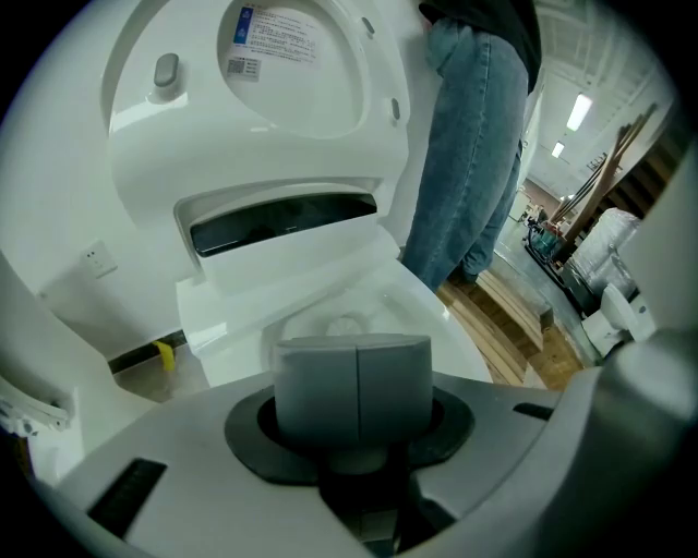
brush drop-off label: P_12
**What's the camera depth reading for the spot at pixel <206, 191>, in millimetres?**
116 mm

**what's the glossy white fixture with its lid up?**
a toilet

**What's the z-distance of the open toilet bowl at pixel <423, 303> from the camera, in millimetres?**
303 mm

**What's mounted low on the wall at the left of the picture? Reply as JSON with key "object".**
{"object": "wall power outlet"}

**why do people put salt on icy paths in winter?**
Salt lowers the freezing point of water, so it helps the ice melt.

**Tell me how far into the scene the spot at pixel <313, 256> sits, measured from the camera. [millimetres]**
235 mm

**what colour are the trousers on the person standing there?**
The trousers are blue.

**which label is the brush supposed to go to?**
The brush should go to P_12.

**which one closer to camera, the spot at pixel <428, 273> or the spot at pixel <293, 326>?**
the spot at pixel <293, 326>

